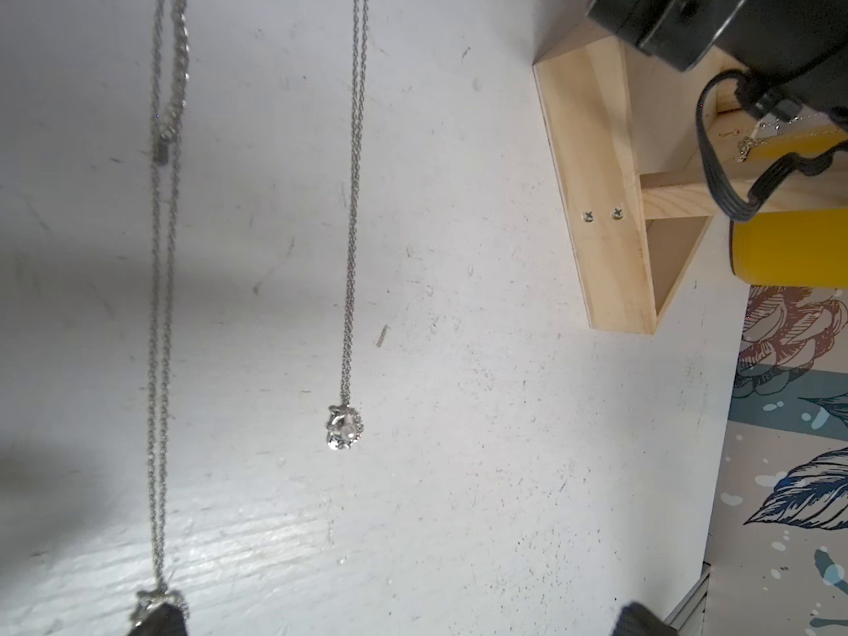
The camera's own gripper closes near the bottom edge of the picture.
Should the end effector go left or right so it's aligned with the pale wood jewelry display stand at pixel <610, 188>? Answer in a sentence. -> Measured against the claw, the pale wood jewelry display stand at pixel <610, 188> lies right.
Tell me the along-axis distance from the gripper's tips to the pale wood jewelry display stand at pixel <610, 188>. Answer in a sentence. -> The forward offset of the pale wood jewelry display stand at pixel <610, 188> from the gripper's fingertips along the gripper's pointing direction is 171 mm.
